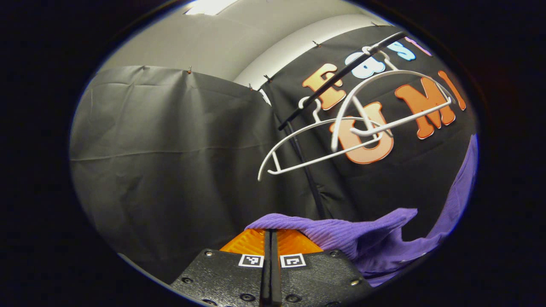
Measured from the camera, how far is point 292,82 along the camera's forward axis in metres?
0.882

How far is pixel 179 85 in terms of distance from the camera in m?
0.488

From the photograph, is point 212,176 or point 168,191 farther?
point 212,176

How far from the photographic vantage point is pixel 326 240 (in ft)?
0.280

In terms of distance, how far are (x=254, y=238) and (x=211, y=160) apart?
0.455 m

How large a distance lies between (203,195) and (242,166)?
0.792 ft

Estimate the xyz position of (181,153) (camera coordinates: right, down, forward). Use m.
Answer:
(-0.319, -0.004, 0.404)

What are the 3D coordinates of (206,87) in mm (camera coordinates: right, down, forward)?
(-382, -442, 634)

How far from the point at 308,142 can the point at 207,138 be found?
0.610 meters

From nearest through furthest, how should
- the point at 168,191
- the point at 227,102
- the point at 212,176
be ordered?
the point at 168,191
the point at 212,176
the point at 227,102

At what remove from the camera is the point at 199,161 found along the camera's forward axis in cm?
44.8

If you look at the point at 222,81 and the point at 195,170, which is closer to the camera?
the point at 195,170

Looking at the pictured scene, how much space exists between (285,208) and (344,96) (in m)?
0.768

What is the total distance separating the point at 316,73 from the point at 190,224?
112.1 cm

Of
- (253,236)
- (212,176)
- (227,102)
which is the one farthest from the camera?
(227,102)

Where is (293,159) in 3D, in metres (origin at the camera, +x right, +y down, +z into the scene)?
(0.135, 0.032, 0.846)

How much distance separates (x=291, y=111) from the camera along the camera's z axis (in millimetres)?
934

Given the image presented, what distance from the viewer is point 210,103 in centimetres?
61.6

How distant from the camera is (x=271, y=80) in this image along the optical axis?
1.050 m

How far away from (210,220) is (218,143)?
0.358 metres

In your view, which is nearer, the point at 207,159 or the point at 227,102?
the point at 207,159

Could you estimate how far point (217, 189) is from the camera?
0.451 meters

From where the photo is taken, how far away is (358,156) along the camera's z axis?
626mm
